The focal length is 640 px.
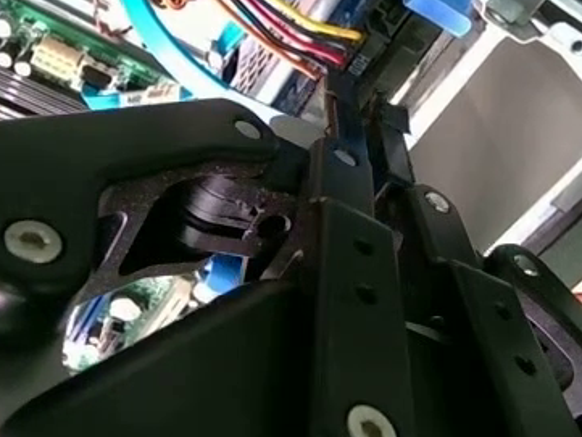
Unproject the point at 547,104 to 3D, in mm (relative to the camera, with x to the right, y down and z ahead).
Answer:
(91, -40, 219)

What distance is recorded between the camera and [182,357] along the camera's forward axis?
0.07 m

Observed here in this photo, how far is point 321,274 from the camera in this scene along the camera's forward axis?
0.08 m

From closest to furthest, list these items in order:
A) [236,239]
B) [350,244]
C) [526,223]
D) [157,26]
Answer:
[350,244] → [236,239] → [157,26] → [526,223]

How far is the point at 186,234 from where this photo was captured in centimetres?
11.1

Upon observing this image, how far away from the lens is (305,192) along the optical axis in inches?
4.27

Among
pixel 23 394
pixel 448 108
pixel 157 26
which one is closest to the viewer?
pixel 23 394

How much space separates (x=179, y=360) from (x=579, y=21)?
135mm

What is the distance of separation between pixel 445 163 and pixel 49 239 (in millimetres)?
230

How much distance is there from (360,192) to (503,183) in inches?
5.39

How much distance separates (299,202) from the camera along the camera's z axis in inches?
4.28

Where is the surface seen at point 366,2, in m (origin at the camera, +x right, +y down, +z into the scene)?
(0.019, -0.055, 0.157)

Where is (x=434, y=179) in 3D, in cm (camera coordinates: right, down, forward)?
(6.4, -1.7, 28.3)

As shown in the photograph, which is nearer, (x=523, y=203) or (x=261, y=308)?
(x=261, y=308)

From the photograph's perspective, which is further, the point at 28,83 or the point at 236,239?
the point at 28,83

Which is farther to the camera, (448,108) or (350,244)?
(448,108)

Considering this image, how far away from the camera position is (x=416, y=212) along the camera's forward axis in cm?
12.1

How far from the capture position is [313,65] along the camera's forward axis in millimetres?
163

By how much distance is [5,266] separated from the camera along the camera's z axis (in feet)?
0.22

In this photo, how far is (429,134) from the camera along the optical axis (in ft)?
0.99

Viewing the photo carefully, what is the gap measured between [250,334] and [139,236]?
0.04 m

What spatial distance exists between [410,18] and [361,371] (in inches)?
4.42

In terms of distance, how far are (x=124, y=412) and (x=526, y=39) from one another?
5.42 inches
